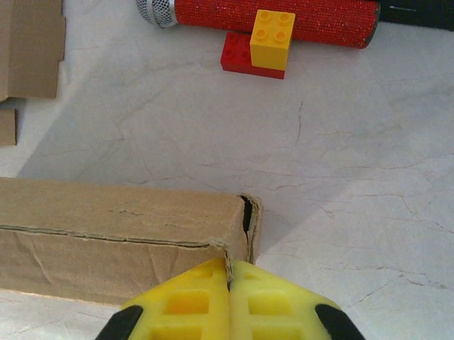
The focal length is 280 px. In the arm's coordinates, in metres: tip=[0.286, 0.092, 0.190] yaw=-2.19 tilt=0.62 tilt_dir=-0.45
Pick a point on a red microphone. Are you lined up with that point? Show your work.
Red microphone: at (342, 23)
Going straight down, the gripper lands at: (250, 235)
Offset right in the image ≈ 0.088 m
Offset up in the image ≈ 0.185 m
Image right, in the arm's axes = (cos(yaw), sin(yaw)) = (cos(-2.19), sin(-2.19)) = (-0.580, -0.814)
Image up, in the arm's axes = (-sin(yaw), cos(yaw)) = (0.814, -0.580)
Move = offset right × image right + offset up × image up = 0.088 × (-0.580, -0.814) + 0.185 × (0.814, -0.580) = (0.100, -0.179) m
Goal = tip + move = (0.286, 0.092) + (0.100, -0.179) = (0.386, -0.087) m
Length of the move = √(0.100² + (-0.179)²) = 0.205 m
Lined up (within 0.02 m)? 0.205 ≥ 0.02, so no
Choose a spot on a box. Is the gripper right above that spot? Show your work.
Box: at (32, 24)
Going straight down, the gripper lands at: (250, 235)
Offset right in the image ≈ -0.244 m
Offset up in the image ≈ 0.240 m
Image right, in the arm's axes = (cos(yaw), sin(yaw)) = (cos(-2.19), sin(-2.19)) = (-0.580, -0.814)
Image up, in the arm's axes = (-sin(yaw), cos(yaw)) = (0.814, -0.580)
Move = offset right × image right + offset up × image up = -0.244 × (-0.580, -0.814) + 0.240 × (0.814, -0.580) = (0.337, 0.059) m
Goal = tip + move = (0.286, 0.092) + (0.337, 0.059) = (0.623, 0.151) m
Length of the move = √(0.337² + 0.059²) = 0.342 m
Lined up (within 0.02 m)? 0.342 ≥ 0.02, so no
